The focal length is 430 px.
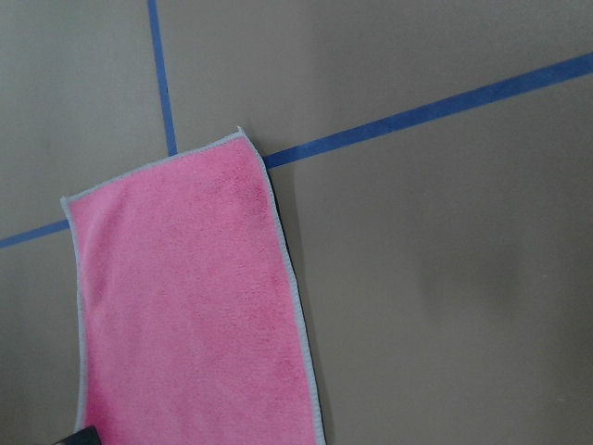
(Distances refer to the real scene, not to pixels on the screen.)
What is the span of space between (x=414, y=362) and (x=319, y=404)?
73mm

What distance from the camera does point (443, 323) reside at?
0.819 ft

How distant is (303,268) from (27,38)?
42.7 centimetres

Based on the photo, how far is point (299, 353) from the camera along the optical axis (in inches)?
11.57

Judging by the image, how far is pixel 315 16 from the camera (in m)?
0.29

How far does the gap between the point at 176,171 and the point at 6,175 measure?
0.28 meters

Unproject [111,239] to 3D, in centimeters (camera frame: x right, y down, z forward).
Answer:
(-17.1, 1.7, 39.5)

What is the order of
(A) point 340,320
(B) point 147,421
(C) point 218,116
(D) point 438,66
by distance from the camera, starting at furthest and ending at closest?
(B) point 147,421, (C) point 218,116, (A) point 340,320, (D) point 438,66

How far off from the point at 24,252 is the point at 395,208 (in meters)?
0.42

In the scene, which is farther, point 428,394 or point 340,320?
point 340,320

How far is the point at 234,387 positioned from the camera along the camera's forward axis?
317mm

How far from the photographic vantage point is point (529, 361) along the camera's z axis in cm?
22.7

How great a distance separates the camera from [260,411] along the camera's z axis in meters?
0.31

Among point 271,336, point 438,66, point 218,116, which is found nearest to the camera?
point 438,66

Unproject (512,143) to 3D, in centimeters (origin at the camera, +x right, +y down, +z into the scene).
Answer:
(11.7, -4.2, 23.1)

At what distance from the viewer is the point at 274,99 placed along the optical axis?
1.013 feet

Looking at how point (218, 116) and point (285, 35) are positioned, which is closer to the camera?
point (285, 35)

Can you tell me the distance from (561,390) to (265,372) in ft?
0.60

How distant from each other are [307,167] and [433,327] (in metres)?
0.13

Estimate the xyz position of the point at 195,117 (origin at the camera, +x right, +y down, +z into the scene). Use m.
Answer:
(-0.083, -0.084, 0.347)

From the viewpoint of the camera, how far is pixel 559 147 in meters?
0.22

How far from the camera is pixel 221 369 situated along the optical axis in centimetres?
32.3

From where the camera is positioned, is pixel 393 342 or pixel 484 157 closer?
pixel 484 157
